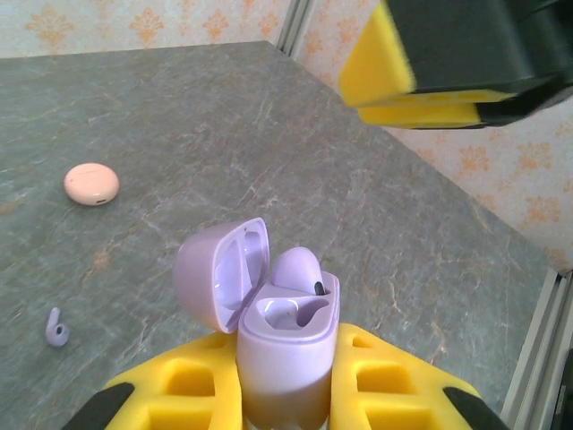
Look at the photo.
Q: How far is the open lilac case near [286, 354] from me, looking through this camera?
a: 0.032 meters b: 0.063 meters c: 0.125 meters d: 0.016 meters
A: b
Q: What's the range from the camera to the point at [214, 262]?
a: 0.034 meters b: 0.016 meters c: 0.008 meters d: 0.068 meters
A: d
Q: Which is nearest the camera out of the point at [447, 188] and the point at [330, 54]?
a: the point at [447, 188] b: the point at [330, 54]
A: a
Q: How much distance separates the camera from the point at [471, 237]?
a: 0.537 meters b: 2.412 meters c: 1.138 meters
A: a
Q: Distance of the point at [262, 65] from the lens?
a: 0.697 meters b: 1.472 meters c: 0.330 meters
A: a
